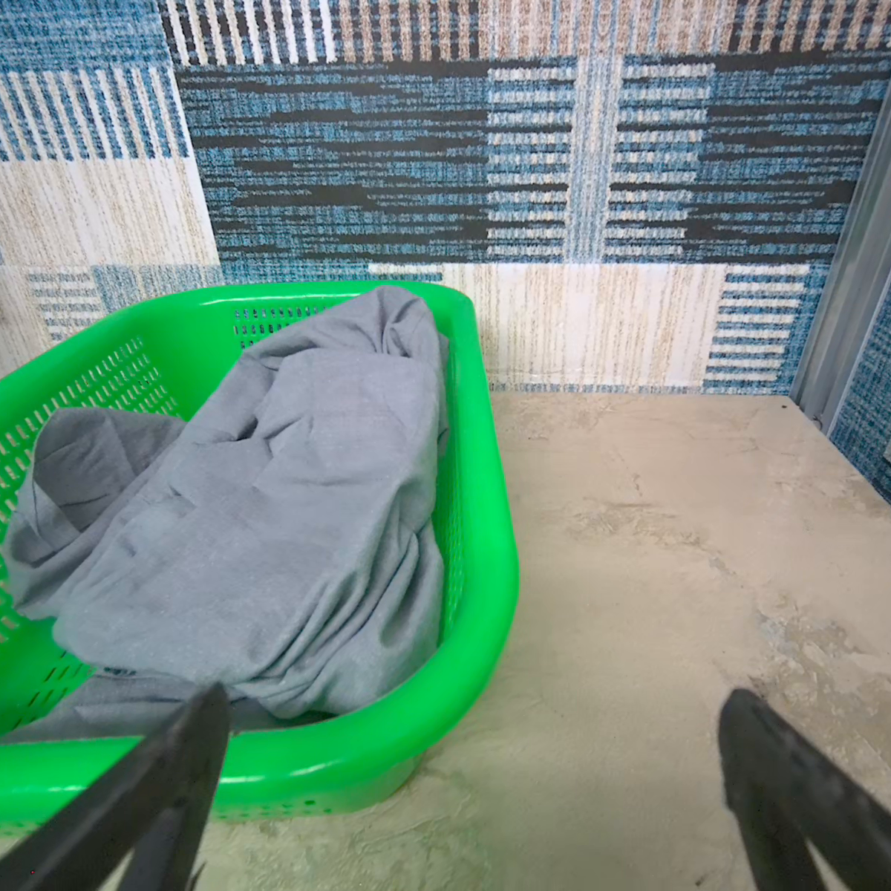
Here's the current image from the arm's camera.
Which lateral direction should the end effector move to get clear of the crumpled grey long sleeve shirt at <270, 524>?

right

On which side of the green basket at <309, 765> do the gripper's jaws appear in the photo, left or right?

right

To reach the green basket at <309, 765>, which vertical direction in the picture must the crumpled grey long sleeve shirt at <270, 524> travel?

down

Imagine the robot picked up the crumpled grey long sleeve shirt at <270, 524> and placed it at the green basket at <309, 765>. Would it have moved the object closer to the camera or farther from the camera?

closer

